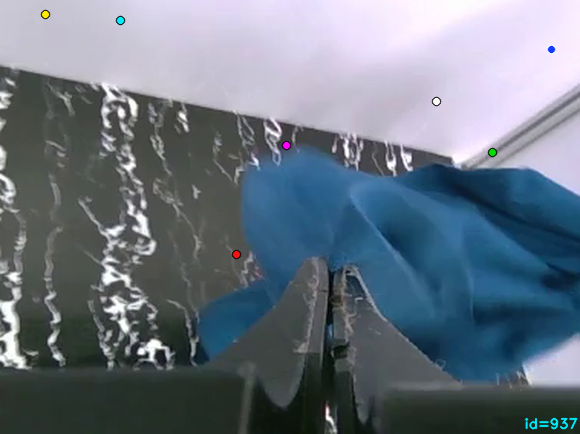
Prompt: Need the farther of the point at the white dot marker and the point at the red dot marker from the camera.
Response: point at the white dot marker

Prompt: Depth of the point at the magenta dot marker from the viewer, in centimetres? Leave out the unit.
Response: 83.7

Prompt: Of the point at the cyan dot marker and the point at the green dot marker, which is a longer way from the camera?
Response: point at the green dot marker

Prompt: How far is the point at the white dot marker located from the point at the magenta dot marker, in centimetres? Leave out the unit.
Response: 23.9

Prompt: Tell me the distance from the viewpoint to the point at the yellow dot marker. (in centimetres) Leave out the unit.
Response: 60.7

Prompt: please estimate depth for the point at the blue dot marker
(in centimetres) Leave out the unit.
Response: 80.2

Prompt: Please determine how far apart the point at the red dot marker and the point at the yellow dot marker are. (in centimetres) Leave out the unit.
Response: 32.3

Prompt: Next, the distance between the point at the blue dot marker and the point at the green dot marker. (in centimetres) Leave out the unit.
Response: 26.2

